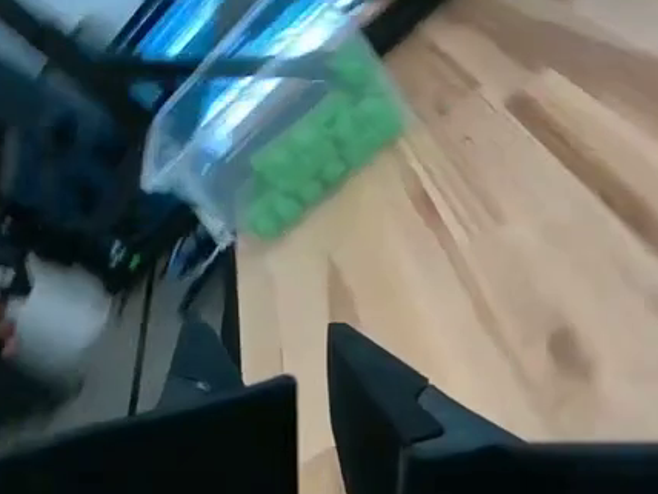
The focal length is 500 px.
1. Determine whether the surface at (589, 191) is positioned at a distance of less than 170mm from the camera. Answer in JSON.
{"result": false}
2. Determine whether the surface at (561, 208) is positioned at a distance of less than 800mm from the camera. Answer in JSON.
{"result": true}
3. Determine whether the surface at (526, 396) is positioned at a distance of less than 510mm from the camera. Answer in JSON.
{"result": true}
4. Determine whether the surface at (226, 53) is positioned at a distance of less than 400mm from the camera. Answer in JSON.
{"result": false}
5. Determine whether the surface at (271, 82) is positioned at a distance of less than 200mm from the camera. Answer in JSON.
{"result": false}
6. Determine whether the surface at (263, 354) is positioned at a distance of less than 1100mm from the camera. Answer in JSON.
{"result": true}
